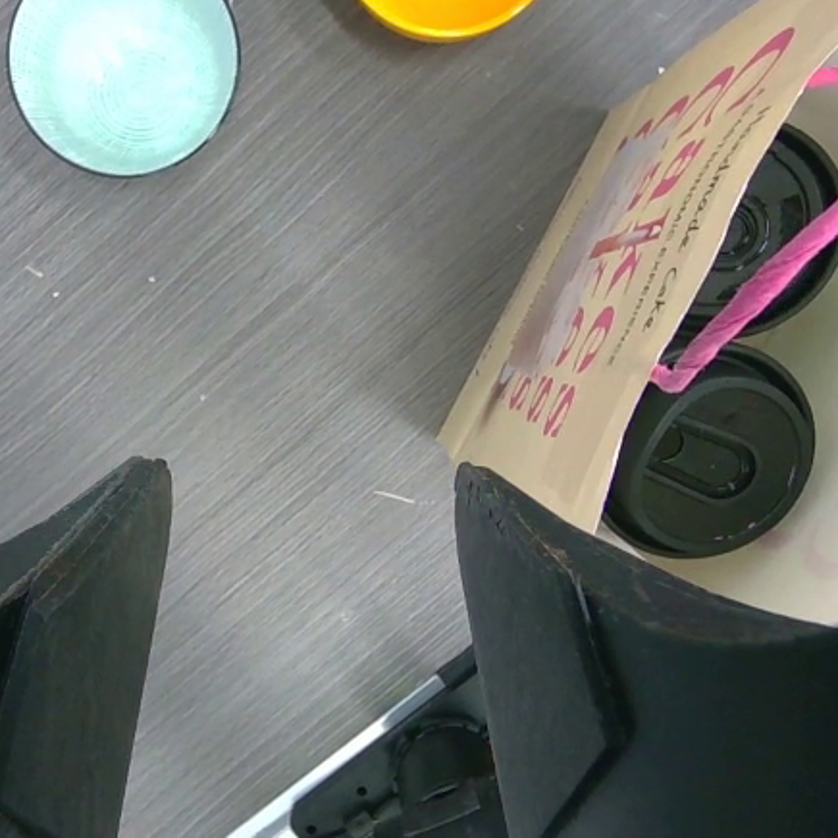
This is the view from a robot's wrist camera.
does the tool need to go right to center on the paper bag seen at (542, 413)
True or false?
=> True
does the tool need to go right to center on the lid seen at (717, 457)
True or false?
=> True
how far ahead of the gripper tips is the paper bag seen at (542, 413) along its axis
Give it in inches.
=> 2.7 in
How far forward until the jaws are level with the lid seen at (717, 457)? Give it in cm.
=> 7.3 cm
